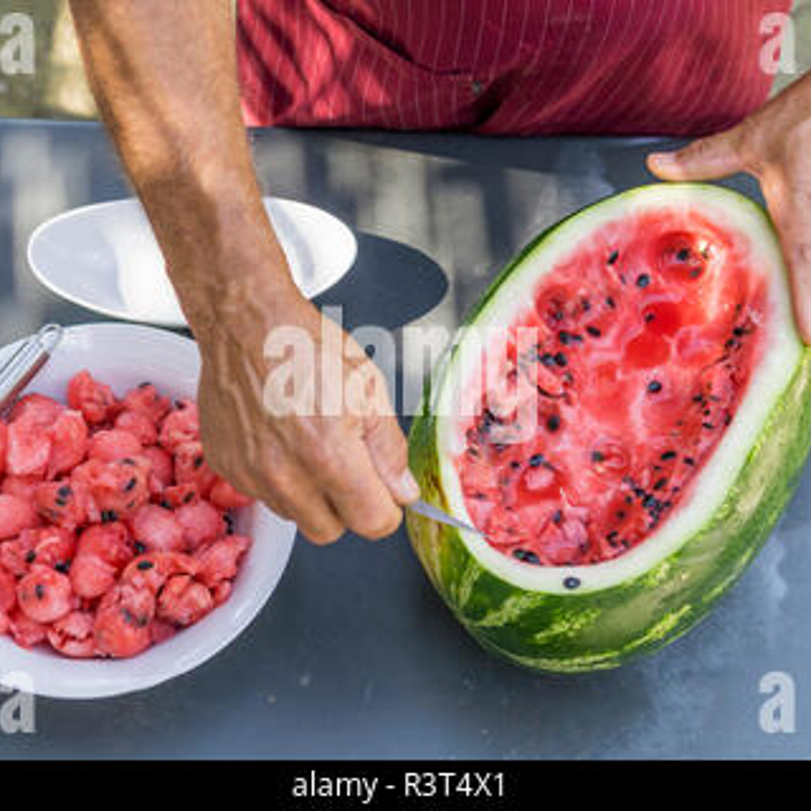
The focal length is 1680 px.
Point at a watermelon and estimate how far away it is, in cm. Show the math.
Pixel: (617, 427)
Edge pixels: (505, 655), (728, 193)
Size in pixels = sqrt((728 - 505)**2 + (655 - 193)**2) = 513 px
True size ~ 31.3 cm
Depth = focal length * true size / size in pixels = 1680 * 31.3 / 513 = 102.5 cm
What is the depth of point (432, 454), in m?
1.00
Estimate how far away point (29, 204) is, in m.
1.20
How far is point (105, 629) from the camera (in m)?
0.97
